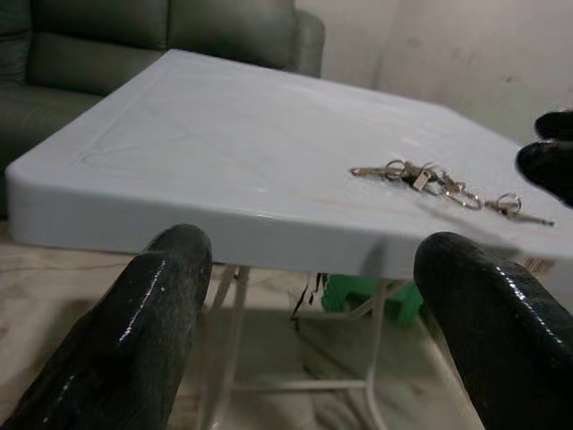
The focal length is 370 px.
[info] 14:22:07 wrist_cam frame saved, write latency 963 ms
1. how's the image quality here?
a bit blurry and grainy
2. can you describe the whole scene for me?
a white table with thin metal legs stands in a room, with some keys on rings near its edge. behind it there's a dark green sofa and a pale wall, and something green sits on the floor under the table. black, shiny gripper fingers poke in from the sides.
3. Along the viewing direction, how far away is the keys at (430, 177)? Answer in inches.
14.8 inches.
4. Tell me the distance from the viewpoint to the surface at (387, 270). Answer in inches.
11.3 inches.
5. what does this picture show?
a bunch of keys on metal rings lies on a white table, with dark gripper fingers in the foreground.
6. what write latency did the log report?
the write latency was 963 ms.
